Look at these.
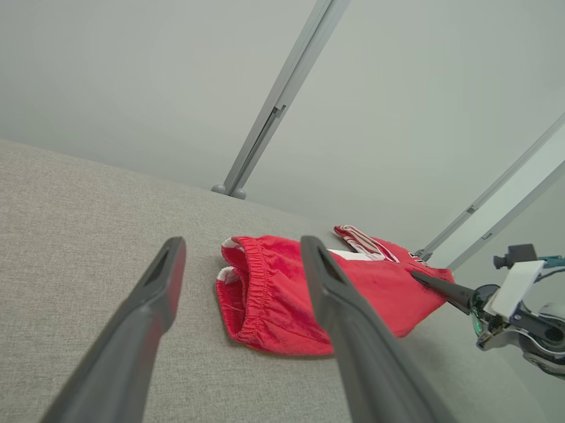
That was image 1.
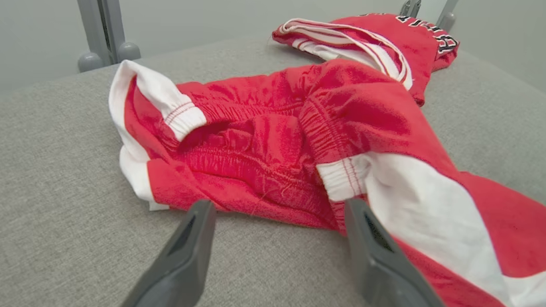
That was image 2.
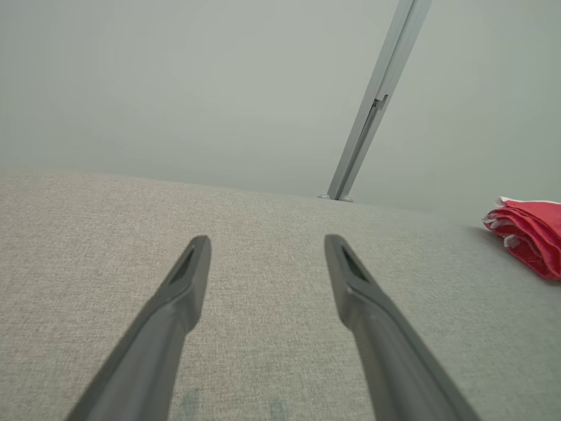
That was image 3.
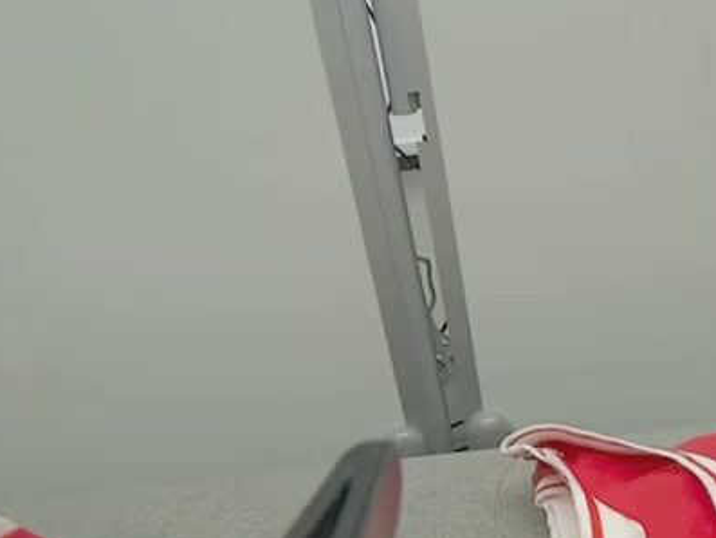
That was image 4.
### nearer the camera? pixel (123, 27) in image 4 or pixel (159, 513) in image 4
Pixel (159, 513) in image 4

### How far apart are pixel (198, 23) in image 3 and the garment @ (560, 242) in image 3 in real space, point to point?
633 millimetres

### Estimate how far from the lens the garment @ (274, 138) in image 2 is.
202 millimetres

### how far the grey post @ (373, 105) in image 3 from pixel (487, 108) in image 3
306 millimetres

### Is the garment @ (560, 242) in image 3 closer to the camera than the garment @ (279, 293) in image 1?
No

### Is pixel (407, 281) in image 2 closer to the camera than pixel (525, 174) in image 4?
Yes

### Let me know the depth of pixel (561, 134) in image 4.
643 millimetres

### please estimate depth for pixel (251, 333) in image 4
735 millimetres

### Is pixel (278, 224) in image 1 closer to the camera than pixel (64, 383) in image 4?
Yes

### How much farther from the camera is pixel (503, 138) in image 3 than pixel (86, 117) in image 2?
510 millimetres

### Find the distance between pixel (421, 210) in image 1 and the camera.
1215 millimetres

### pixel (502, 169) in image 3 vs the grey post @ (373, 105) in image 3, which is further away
Pixel (502, 169) in image 3

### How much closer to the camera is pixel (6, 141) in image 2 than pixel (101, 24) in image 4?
445 millimetres

